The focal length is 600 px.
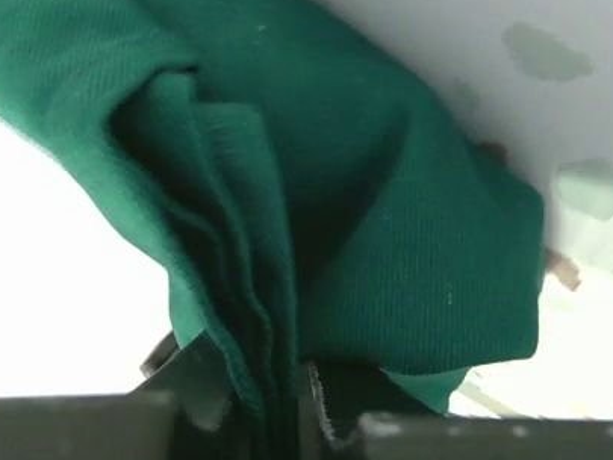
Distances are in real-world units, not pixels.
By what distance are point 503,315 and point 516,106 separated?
0.043 m

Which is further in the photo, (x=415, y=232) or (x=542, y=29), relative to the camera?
(x=415, y=232)

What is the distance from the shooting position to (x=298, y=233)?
0.395 ft

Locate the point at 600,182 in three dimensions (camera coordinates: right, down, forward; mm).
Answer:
(57, -9, 117)

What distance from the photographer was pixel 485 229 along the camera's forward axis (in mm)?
124

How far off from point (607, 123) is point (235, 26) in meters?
0.071

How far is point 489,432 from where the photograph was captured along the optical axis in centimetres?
3.4

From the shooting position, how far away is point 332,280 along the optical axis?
0.372 feet

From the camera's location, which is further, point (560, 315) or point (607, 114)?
point (560, 315)

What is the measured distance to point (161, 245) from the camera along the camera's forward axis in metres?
0.103

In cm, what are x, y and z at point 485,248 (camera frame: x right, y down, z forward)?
(3.7, 0.4, 12.4)

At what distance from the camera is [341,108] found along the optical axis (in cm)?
11.8

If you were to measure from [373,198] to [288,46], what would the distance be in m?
0.035

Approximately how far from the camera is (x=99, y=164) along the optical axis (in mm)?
104

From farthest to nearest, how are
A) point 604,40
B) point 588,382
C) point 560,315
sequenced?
point 588,382 > point 560,315 > point 604,40

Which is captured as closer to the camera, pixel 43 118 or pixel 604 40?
pixel 604 40

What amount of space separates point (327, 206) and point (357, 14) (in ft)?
0.131

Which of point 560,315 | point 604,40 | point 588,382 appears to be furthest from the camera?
point 588,382

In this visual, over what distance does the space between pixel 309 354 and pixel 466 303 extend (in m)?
0.034

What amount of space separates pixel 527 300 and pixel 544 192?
24 mm

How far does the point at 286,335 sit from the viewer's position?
0.339 ft

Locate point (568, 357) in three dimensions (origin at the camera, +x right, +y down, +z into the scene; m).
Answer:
(0.089, 0.043, 0.206)

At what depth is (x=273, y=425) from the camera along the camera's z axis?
0.096 m
